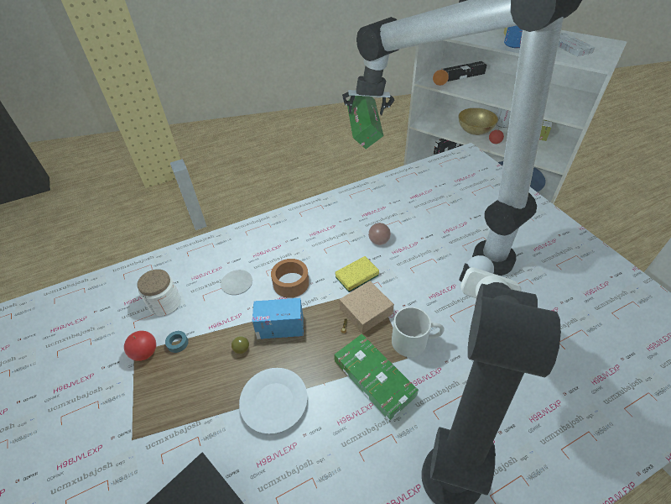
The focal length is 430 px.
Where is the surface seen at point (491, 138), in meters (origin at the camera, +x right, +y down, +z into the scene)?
(0.676, -0.491, 1.836)

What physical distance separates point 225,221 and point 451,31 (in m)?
1.832

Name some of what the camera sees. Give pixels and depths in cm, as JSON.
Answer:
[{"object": "ball", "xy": [379, 233], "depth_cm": 123.9}, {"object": "coaster", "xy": [236, 282], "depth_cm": 119.8}, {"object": "plate", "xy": [273, 400], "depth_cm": 96.1}]

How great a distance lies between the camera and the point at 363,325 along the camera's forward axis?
1.050 metres

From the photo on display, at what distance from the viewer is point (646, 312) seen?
1.096 meters

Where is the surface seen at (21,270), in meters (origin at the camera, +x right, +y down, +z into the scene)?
(-1.686, 0.101, 2.281)

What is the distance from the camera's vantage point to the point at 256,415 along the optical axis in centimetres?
93.5

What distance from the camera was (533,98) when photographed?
86.8cm

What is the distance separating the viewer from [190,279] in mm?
1217

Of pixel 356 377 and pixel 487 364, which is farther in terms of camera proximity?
pixel 356 377

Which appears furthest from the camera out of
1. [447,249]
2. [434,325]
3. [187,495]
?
[447,249]

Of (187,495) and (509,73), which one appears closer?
(187,495)

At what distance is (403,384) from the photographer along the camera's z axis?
946 mm

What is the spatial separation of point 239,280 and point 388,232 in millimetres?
453

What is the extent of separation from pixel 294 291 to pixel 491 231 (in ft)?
1.810

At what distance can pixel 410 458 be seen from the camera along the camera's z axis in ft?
2.866

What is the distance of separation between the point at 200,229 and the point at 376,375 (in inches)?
70.04

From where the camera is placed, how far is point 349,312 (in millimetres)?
1081
